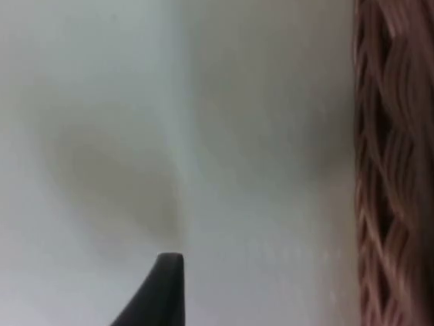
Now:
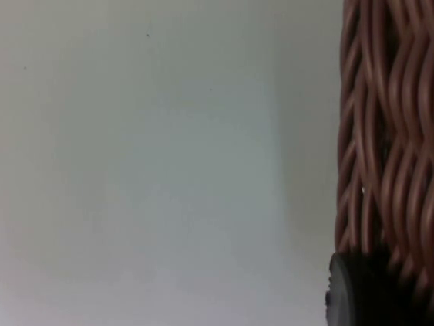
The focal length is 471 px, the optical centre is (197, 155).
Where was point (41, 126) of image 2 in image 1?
out of view
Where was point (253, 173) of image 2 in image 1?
out of view
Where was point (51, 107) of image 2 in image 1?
out of view
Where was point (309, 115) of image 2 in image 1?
out of view
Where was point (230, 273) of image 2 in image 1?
out of view
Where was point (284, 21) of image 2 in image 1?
out of view
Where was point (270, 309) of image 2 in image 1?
out of view
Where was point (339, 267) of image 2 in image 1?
on the gripper
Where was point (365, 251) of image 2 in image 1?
on the gripper
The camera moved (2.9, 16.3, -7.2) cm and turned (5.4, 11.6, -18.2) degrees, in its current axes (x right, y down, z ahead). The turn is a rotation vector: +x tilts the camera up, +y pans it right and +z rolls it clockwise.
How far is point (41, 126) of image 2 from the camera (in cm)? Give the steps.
In image 1: out of view, so can't triangulate
Estimated depth ≈ 22.5 cm
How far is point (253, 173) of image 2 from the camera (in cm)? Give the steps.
In image 1: out of view, so can't triangulate
Estimated depth ≈ 27.3 cm
